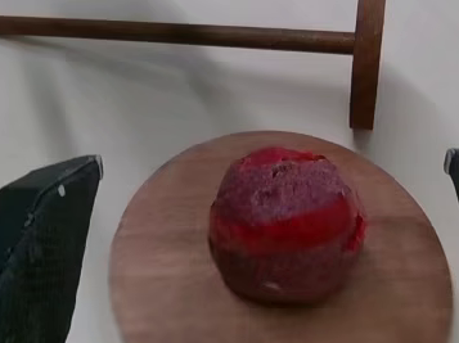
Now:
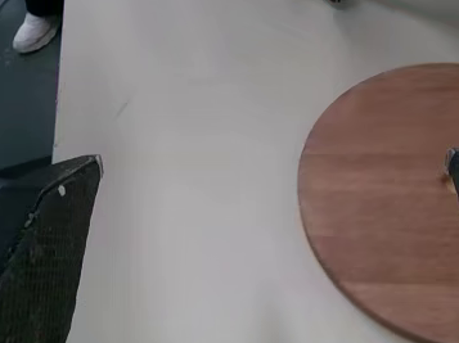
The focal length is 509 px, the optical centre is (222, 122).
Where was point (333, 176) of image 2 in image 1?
[151, 260]
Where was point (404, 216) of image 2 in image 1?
[228, 299]
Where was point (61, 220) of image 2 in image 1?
on the gripper
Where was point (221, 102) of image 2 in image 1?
hidden
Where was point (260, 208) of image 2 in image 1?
hidden
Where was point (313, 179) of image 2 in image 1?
[127, 264]
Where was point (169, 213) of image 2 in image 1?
out of view
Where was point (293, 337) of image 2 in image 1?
out of view
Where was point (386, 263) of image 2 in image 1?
out of view
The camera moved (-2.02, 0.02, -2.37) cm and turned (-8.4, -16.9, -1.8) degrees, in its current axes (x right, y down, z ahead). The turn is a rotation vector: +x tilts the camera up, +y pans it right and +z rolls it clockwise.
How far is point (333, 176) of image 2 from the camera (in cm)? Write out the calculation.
In image 1: (151, 260)
Lens distortion: small
Corrected for the turn = (151, 260) rotated by (8.4, 16.9, 1.8) degrees = (299, 182)
Shift in x = 299 − 333 = -34 px
Pixels from centre = 299 − 222 = 77 px
Depth = (focal length × move right − pixels from centre × move ahead) ÷ shift = (509 × (-2.02) − 77 × (-2.37)) ÷ (-34) = (-1028.18 − (-182.49)) ÷ (-34) = -845.69 ÷ (-34) = 24.9 cm
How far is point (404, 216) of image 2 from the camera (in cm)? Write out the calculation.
In image 1: (228, 299)
Lens distortion: small
Corrected for the turn = (228, 299) rotated by (8.4, 16.9, 1.8) degrees = (375, 227)
Shift in x = 375 − 404 = -29 px
Pixels from centre = 375 − 222 = 153 px
Depth = (focal length × move right − pixels from centre × move ahead) ÷ shift = (509 × (-2.02) − 153 × (-2.37)) ÷ (-29) = (-1028.18 − (-362.61)) ÷ (-29) = -665.57 ÷ (-29) = 23.0 cm
